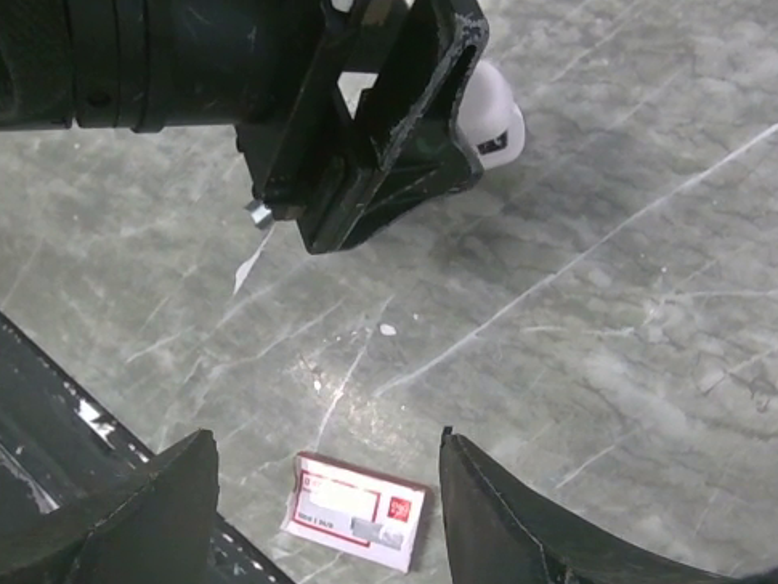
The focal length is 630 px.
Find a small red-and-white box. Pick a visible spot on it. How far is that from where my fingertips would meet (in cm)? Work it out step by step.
Where the fingertips would meet: pixel (328, 446), depth ≈ 14.9 cm
Small red-and-white box: pixel (358, 512), depth ≈ 29.7 cm
Forward = object depth − fingertip depth = 29.7 − 14.9 = 14.8 cm
Right of the fingertips ≈ 0.9 cm
Down from the fingertips ≈ 5.0 cm
Straight-line distance = √(forward² + right² + down²) = √(14.8² + 0.9² + 5.0²) = 15.6 cm
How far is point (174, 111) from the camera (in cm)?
17.3
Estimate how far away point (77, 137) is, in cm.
38.5
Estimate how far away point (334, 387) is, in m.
0.316
